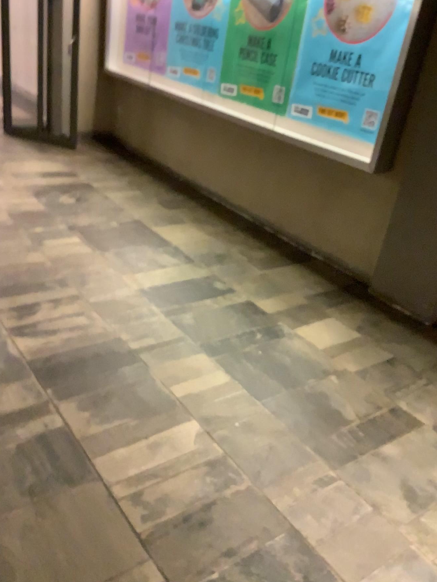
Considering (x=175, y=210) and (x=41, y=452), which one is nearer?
(x=41, y=452)

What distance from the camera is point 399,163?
313cm

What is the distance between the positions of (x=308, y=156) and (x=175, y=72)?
185cm

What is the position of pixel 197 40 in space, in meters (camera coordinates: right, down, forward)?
(-0.18, -2.17, 4.56)

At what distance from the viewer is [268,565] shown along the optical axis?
162 cm

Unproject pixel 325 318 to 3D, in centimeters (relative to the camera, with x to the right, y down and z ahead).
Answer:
(61, 16, 302)

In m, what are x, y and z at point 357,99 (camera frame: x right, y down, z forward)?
(0.87, -1.20, 3.31)

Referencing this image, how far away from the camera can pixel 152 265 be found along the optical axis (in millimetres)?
3233

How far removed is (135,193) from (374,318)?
7.05 ft

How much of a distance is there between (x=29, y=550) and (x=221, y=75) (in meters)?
3.85

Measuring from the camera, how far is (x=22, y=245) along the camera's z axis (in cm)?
321

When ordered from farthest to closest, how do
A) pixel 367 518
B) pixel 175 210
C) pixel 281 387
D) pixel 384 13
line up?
pixel 175 210
pixel 384 13
pixel 281 387
pixel 367 518

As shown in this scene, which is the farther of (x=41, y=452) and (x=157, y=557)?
(x=41, y=452)

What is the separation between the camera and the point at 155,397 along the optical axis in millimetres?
2190

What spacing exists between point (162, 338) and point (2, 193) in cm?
198

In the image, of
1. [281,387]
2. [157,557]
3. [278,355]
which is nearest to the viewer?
[157,557]

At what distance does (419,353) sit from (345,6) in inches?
85.5

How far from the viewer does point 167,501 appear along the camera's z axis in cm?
175

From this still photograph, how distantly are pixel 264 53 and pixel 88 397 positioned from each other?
2.99 m

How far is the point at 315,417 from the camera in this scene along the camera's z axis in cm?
225

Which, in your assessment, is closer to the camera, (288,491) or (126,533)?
(126,533)

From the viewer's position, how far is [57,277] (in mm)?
2925

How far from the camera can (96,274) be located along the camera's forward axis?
3.02 m
